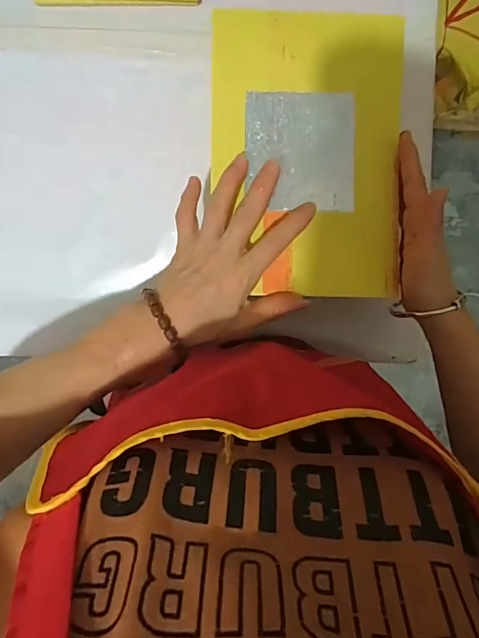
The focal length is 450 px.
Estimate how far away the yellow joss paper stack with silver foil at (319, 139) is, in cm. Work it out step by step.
Opposite edges: (306, 12), (306, 296)
Physical size ~ 23.0 cm
Apparent size = 296 - 12 = 284 px
Distance = focal length * physical size / apparent size = 450 * 23.0 / 284 = 36.4 cm
